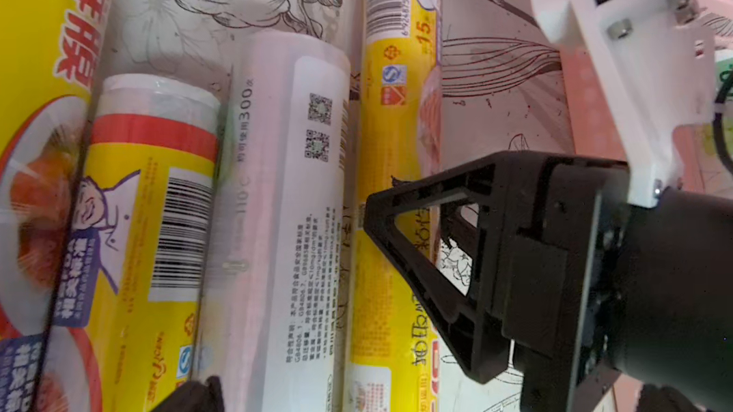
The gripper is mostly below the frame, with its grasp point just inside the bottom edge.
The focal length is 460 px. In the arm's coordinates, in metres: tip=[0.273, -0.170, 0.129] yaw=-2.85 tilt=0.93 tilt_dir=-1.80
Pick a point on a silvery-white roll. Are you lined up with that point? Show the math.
Silvery-white roll: pixel (279, 209)
Where the gripper would land if lowered straight down: (309, 369)
Offset right in the picture ≈ -0.015 m
Offset up in the picture ≈ 0.048 m
Picture right, in the arm's axes = (cos(yaw), sin(yaw)) = (cos(-2.85), sin(-2.85)) = (-0.958, -0.287)
Picture up, in the arm's axes = (-sin(yaw), cos(yaw)) = (0.287, -0.958)
Move = offset right × picture right + offset up × picture up = -0.015 × (-0.958, -0.287) + 0.048 × (0.287, -0.958) = (0.028, -0.042) m
Goal = tip + move = (0.273, -0.170) + (0.028, -0.042) = (0.301, -0.212) m
Length of the move = √(0.028² + (-0.042)²) = 0.050 m
Lined up (within 0.02 m)? 0.050 ≥ 0.02, so no
